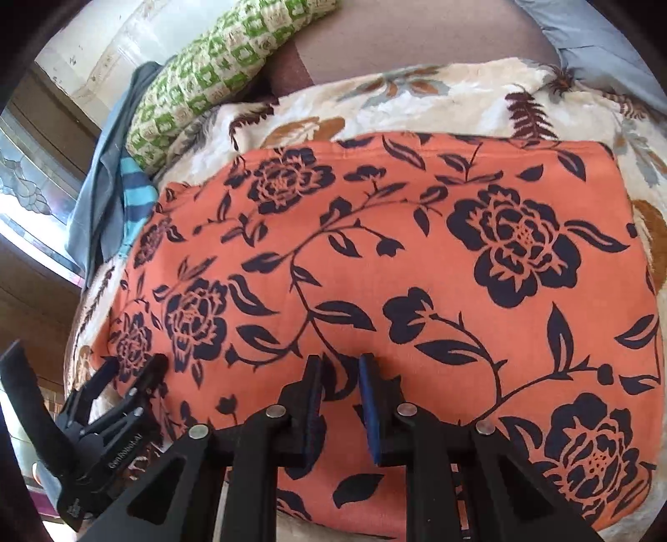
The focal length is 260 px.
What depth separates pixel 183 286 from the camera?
0.579 ft

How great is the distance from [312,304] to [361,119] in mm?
229

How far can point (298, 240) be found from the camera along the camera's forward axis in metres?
0.153

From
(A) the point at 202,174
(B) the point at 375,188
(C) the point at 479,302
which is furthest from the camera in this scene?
(A) the point at 202,174

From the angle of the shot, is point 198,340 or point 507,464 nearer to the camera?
point 507,464

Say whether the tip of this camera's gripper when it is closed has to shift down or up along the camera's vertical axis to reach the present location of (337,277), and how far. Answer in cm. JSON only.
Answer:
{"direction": "up", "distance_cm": 4.5}

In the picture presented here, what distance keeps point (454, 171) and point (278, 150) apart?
0.155m

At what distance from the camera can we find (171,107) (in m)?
0.294

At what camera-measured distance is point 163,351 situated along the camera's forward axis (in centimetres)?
16.3

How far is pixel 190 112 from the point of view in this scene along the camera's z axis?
315mm

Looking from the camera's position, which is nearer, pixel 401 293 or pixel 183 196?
pixel 401 293

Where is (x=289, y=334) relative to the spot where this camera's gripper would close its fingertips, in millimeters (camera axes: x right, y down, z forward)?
(-27, -15, 5)

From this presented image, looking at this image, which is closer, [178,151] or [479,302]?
[479,302]

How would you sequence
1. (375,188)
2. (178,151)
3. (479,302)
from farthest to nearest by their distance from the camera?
(178,151)
(375,188)
(479,302)

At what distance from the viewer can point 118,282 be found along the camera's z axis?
308 mm

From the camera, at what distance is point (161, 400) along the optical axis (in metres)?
0.147

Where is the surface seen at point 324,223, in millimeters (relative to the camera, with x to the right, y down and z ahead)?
(-8, -43, 153)

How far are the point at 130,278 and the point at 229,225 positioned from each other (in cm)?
16.0

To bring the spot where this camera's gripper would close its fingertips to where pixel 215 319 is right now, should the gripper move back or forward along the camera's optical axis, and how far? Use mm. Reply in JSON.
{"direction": "forward", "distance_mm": 24}

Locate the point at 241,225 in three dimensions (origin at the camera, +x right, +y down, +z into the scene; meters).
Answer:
(-0.073, -0.052, 0.180)

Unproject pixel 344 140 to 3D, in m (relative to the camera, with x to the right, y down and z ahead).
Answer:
(0.006, -0.128, 0.186)

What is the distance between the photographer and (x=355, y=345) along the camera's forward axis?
123mm

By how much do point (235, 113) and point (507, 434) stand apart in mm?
475

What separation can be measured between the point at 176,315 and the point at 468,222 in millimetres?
207

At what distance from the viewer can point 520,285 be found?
0.104 m

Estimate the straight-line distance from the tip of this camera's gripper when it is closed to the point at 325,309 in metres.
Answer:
0.030

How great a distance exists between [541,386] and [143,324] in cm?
29.1
